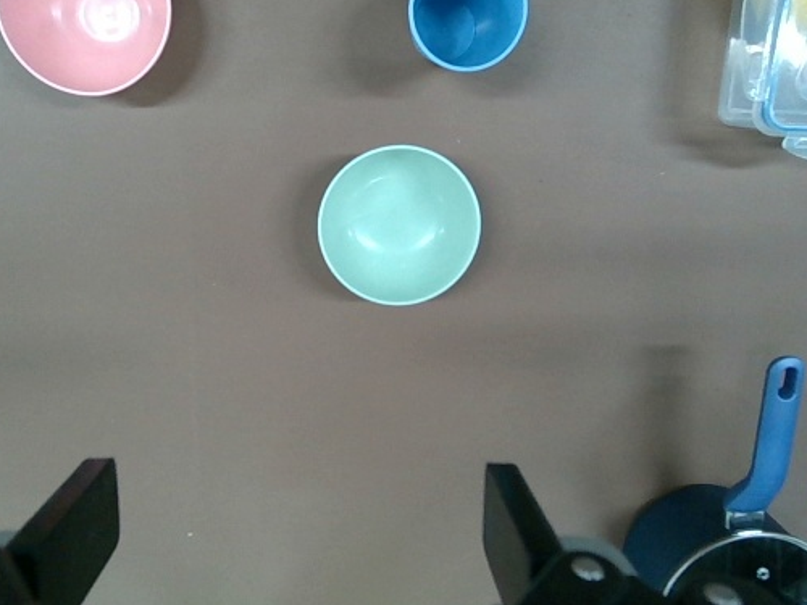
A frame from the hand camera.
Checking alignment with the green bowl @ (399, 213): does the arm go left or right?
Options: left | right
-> right
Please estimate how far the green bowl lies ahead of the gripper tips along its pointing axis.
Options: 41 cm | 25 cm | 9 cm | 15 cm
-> 41 cm
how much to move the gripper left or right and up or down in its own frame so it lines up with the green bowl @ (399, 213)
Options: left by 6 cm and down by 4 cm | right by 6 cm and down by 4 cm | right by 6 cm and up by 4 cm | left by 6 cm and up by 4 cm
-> right by 6 cm and up by 4 cm
